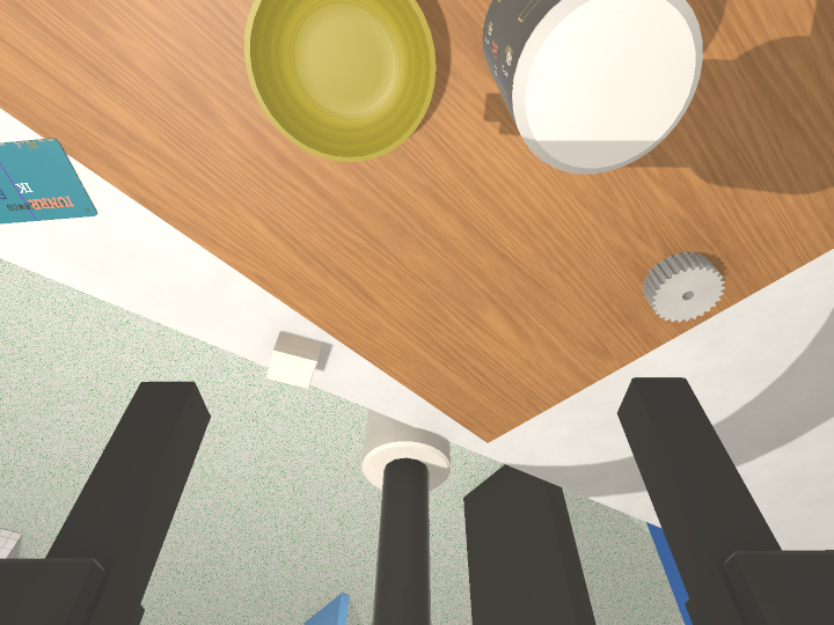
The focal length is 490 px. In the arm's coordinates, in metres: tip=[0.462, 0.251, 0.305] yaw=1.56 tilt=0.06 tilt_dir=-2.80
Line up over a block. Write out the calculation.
Block: at (294, 360)
Where the gripper would land: (419, 115)
Gap right in the picture ≈ -0.100 m
Gap up in the picture ≈ -0.181 m
Picture right, in the arm's axes = (cos(yaw), sin(yaw)) = (cos(1.56), sin(1.56)) = (0.011, 1.000)
Picture up, in the arm's axes = (-sin(yaw), cos(yaw)) = (-1.000, 0.011)
Move = gap right × picture right + gap up × picture up = -0.100 × (0.011, 1.000) + (-0.181) × (-1.000, 0.011) = (0.180, -0.102) m
Goal = tip + move = (0.462, 0.251) + (0.180, -0.102) = (0.642, 0.149) m
Distance to move = √(0.180² + (-0.102)²) = 0.207 m
Lined up to begin with (within 0.02 m)? 0.207 ≥ 0.02, so no
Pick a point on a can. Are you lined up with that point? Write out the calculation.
Can: at (593, 75)
Where the gripper would land: (419, 115)
Gap right in the picture ≈ 0.061 m
Gap up in the picture ≈ 0.049 m
Picture right, in the arm's axes = (cos(yaw), sin(yaw)) = (cos(1.56), sin(1.56)) = (0.011, 1.000)
Picture up, in the arm's axes = (-sin(yaw), cos(yaw)) = (-1.000, 0.011)
Move = gap right × picture right + gap up × picture up = 0.061 × (0.011, 1.000) + 0.049 × (-1.000, 0.011) = (-0.048, 0.062) m
Goal = tip + move = (0.462, 0.251) + (-0.048, 0.062) = (0.414, 0.313) m
Distance to move = √((-0.048)² + 0.062²) = 0.078 m
Lined up (within 0.02 m)? 0.078 ≥ 0.02, so no
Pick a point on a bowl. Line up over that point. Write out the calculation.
Bowl: at (341, 72)
Where the gripper would land: (419, 115)
Gap right in the picture ≈ -0.044 m
Gap up in the picture ≈ 0.026 m
Picture right, in the arm's axes = (cos(yaw), sin(yaw)) = (cos(1.56), sin(1.56)) = (0.011, 1.000)
Picture up, in the arm's axes = (-sin(yaw), cos(yaw)) = (-1.000, 0.011)
Move = gap right × picture right + gap up × picture up = -0.044 × (0.011, 1.000) + 0.026 × (-1.000, 0.011) = (-0.026, -0.044) m
Goal = tip + move = (0.462, 0.251) + (-0.026, -0.044) = (0.436, 0.207) m
Distance to move = √((-0.026)² + (-0.044)²) = 0.051 m
Lined up to begin with (within 0.02 m)? 0.051 ≥ 0.02, so no
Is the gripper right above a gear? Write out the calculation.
Gear: at (683, 286)
Where the gripper would land: (419, 115)
Gap right in the picture ≈ 0.188 m
Gap up in the picture ≈ -0.112 m
Picture right, in the arm's axes = (cos(yaw), sin(yaw)) = (cos(1.56), sin(1.56)) = (0.011, 1.000)
Picture up, in the arm's axes = (-sin(yaw), cos(yaw)) = (-1.000, 0.011)
Move = gap right × picture right + gap up × picture up = 0.188 × (0.011, 1.000) + (-0.112) × (-1.000, 0.011) = (0.114, 0.187) m
Goal = tip + move = (0.462, 0.251) + (0.114, 0.187) = (0.576, 0.438) m
Distance to move = √(0.114² + 0.187²) = 0.219 m
Lined up (within 0.02 m)? 0.219 ≥ 0.02, so no
